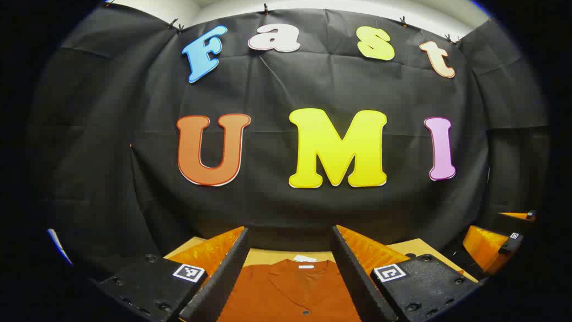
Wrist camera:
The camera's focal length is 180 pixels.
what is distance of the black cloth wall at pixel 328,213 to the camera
56.0 cm.
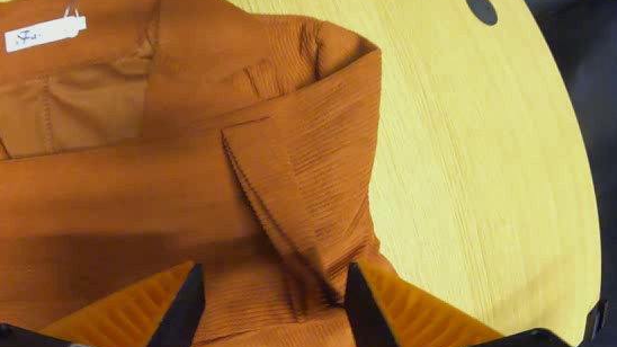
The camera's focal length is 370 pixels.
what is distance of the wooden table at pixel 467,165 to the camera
27.4 cm.
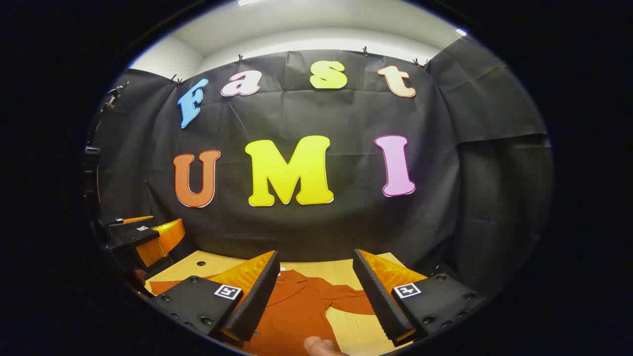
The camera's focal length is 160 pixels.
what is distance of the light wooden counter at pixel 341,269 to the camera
57.8 cm.
